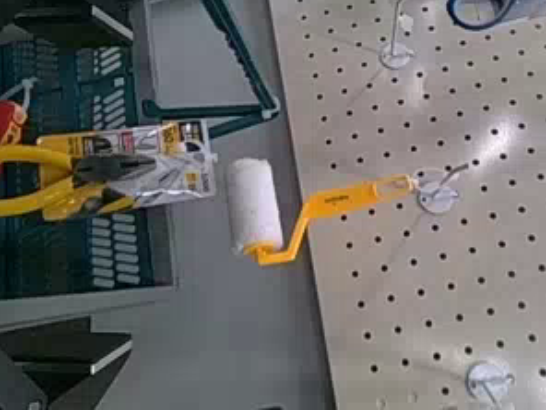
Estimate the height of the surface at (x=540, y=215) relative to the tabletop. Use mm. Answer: 26
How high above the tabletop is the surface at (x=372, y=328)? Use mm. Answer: 28
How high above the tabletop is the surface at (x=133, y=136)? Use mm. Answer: 140
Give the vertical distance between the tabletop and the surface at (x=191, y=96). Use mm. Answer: 0
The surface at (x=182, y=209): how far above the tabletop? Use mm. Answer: 0
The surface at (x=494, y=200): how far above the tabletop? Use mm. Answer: 26
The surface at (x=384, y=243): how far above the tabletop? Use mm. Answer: 28
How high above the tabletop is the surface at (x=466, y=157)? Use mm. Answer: 27
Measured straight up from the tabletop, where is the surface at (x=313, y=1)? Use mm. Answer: 28
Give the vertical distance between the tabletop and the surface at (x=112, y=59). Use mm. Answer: 131
